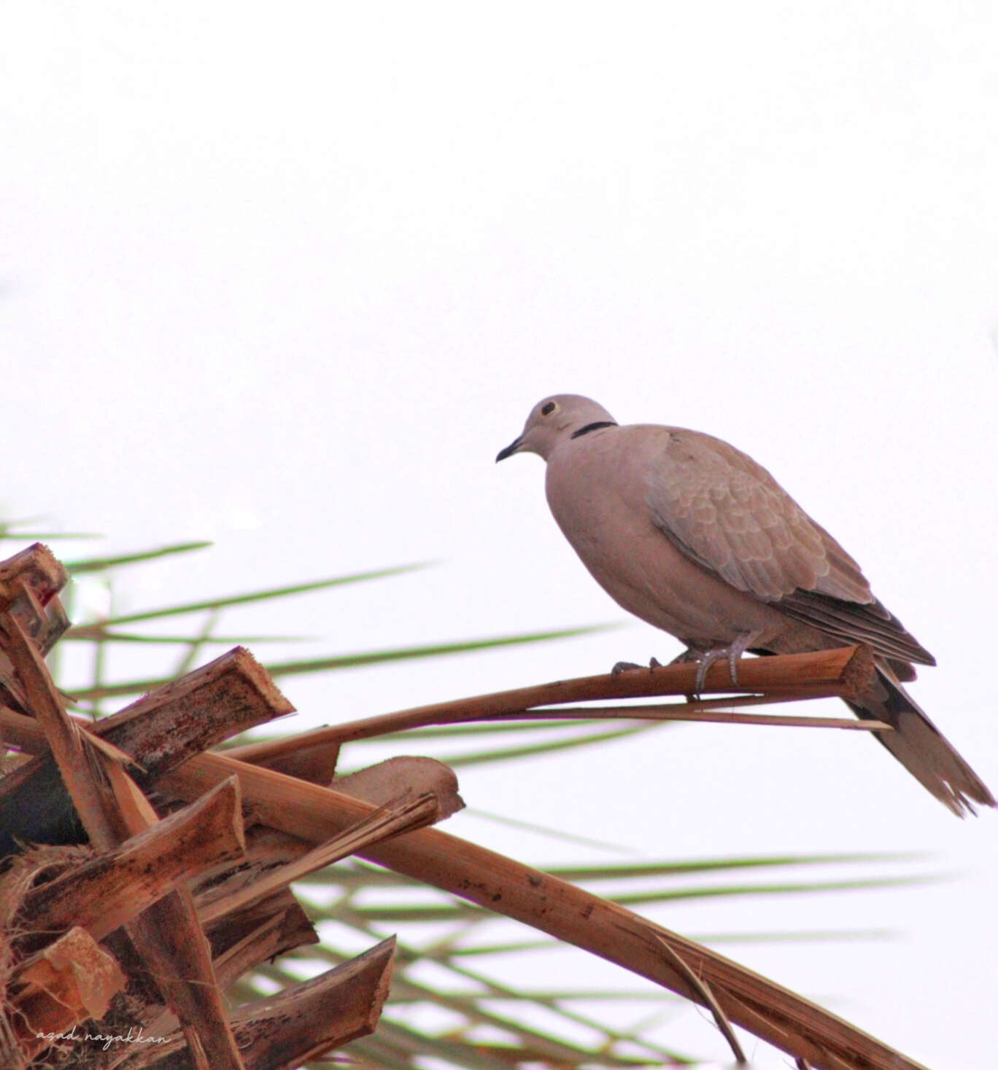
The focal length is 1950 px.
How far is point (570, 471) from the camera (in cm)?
144.5
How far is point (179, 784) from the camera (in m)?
0.954
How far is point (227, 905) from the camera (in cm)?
93.7
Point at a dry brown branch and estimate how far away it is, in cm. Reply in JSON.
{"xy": [586, 689], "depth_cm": 99.9}
